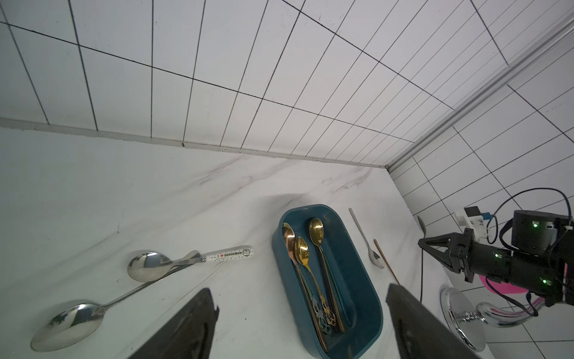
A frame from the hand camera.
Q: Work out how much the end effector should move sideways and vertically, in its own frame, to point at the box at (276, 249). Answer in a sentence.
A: You'd move 1.5 inches left and 7.5 inches down.
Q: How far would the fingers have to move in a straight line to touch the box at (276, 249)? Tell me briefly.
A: roughly 11.5 inches
